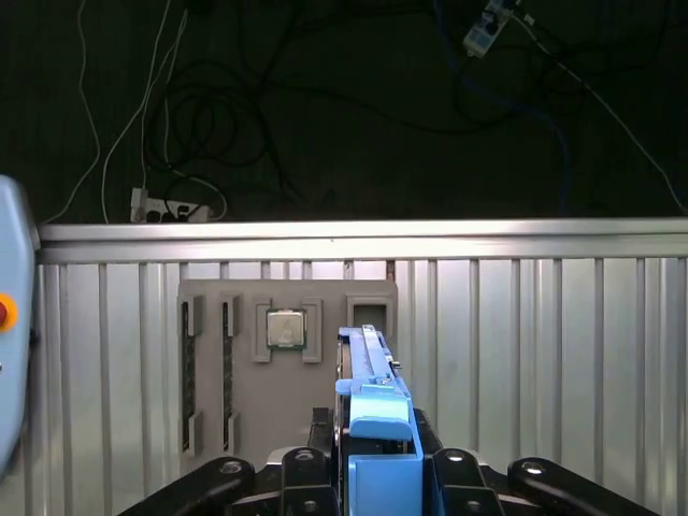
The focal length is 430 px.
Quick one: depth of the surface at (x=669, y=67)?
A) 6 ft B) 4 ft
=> B) 4 ft
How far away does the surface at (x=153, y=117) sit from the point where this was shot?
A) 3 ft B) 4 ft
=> B) 4 ft
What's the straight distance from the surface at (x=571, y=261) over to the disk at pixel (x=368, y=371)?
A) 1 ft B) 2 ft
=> A) 1 ft
